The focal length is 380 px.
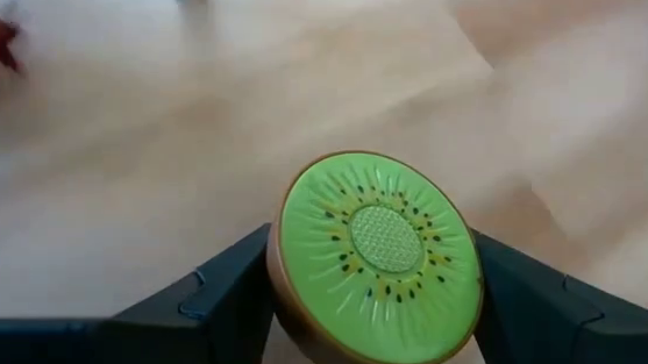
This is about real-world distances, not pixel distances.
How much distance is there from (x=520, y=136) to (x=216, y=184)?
119mm

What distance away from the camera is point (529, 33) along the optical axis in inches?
6.83

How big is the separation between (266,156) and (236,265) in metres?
0.055

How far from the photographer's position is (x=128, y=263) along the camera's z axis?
10.6 cm

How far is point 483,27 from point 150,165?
0.151m

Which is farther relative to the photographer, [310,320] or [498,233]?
[498,233]

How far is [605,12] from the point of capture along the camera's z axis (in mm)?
191

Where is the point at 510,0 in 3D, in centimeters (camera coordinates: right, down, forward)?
(9.0, -8.8, 17.9)

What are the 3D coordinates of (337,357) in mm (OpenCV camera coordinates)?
(3, 32, 69)

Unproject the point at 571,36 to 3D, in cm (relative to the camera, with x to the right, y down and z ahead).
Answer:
(12.1, -7.1, 17.9)

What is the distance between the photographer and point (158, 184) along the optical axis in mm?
115

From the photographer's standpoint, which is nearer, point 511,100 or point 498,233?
point 498,233

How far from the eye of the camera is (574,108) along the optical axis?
6.40 inches

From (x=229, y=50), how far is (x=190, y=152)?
1.68 inches

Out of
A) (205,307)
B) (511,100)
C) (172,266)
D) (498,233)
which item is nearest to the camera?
(205,307)

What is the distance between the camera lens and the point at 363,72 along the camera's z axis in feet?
0.478

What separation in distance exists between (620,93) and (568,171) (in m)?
0.059

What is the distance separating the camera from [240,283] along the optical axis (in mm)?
71

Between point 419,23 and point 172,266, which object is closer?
point 172,266

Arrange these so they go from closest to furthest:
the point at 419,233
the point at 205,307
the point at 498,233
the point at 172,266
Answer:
the point at 205,307
the point at 419,233
the point at 172,266
the point at 498,233

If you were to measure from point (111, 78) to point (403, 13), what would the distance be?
11.7cm

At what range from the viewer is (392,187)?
3.49 inches

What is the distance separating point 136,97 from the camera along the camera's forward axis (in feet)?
0.405
